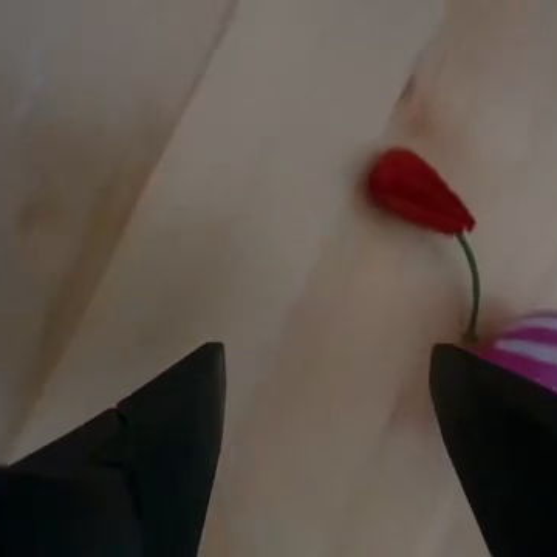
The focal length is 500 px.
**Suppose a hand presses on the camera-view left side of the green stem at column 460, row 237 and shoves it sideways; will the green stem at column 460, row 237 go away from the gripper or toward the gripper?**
Away from the gripper.

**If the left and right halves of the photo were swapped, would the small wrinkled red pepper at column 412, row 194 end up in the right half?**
No.

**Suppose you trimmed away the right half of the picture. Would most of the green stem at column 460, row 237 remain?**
No.

